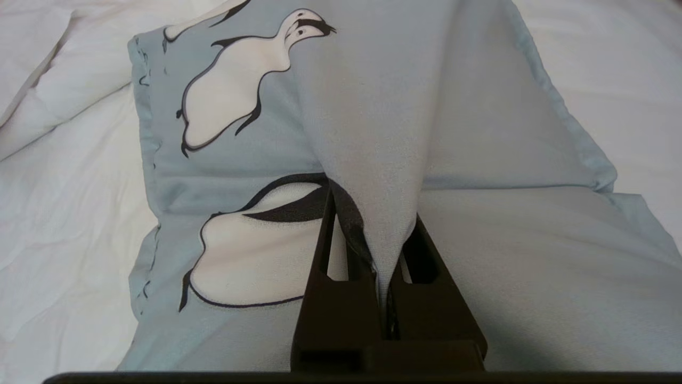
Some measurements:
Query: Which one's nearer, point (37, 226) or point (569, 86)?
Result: point (569, 86)
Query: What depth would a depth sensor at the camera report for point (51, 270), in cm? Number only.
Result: 71.2
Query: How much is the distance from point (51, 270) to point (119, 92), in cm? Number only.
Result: 45.9
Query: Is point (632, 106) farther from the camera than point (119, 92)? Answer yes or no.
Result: no
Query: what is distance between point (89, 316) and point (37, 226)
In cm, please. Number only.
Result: 32.7
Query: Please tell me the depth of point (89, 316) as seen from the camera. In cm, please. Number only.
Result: 62.7
